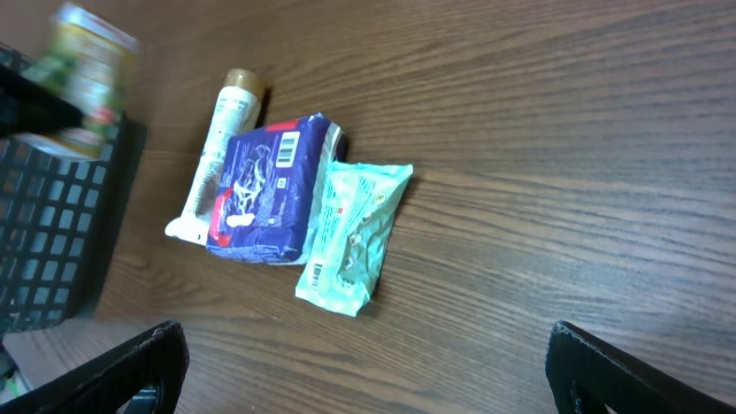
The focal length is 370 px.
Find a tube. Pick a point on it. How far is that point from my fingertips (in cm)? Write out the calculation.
Where the fingertips would meet: at (363, 342), depth ~ 9.5 cm
Tube: at (220, 151), depth ~ 38.8 cm
Forward = object depth - fingertip depth = 38.8 - 9.5 = 29.3 cm
Right of the fingertips ~ -15.0 cm
Down from the fingertips ~ -9.1 cm
Total distance = sqrt(forward**2 + right**2 + down**2) = sqrt(29.3**2 + (-15.0)**2 + (-9.1)**2) = 34.2 cm
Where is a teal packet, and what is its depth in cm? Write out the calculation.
Position in the image: (351, 235)
Edge pixels: (326, 310), (372, 165)
Size in the image = sqrt((372 - 326)**2 + (310 - 165)**2) = 152 px
Real size ~ 12.4 cm
Distance = focal length * real size / size in the image = 370 * 12.4 / 152 = 30.2 cm
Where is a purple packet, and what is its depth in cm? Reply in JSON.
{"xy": [267, 185], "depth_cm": 32.6}
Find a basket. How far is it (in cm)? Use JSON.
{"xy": [58, 231], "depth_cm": 51.5}
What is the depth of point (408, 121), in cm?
33.1
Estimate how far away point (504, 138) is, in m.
0.279
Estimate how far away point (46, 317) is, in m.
0.519
